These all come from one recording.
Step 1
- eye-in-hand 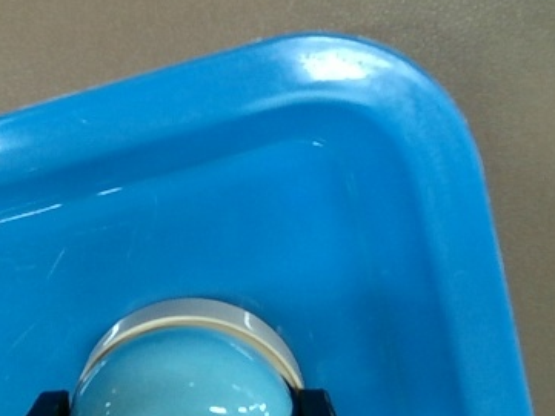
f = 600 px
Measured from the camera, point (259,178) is 155 millimeters away.
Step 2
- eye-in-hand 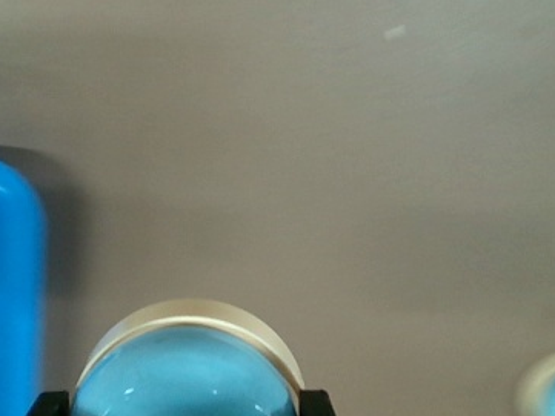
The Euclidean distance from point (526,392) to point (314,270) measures 160 millimeters.
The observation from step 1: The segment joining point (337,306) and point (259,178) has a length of 40 millimeters.
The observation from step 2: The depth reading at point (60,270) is 339 millimeters.
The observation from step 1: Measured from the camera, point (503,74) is 156 millimeters away.
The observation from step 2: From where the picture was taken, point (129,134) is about 321 millimeters away.
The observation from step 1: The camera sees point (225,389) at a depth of 129 millimeters.
